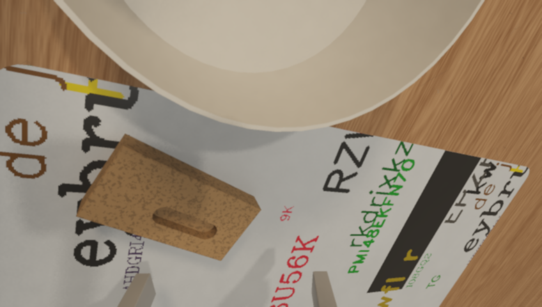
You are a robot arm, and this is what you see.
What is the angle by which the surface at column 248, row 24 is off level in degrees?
0
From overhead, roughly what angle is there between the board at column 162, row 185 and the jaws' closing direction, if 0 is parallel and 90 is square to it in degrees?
40
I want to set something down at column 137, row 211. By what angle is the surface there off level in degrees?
0
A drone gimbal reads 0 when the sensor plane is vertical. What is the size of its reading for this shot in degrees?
56
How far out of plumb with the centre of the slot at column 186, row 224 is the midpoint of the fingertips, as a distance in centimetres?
2.6
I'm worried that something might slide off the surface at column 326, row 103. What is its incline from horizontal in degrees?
85
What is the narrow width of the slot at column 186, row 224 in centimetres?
0.9
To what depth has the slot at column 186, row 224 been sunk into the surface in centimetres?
0.5
